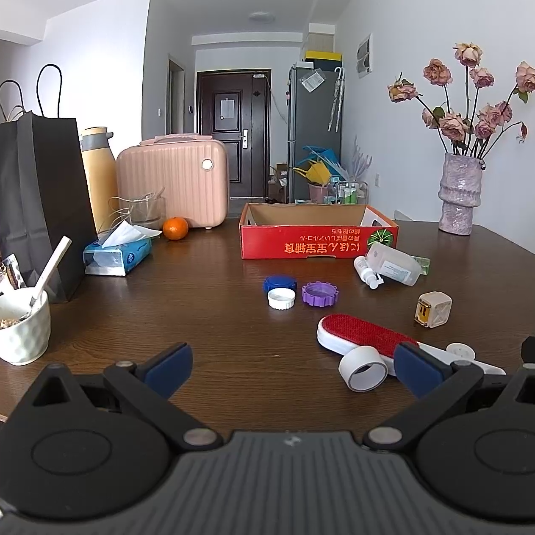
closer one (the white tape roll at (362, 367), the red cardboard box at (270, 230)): The white tape roll
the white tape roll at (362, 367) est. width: 4 centimetres
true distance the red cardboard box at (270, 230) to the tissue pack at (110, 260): 32 centimetres
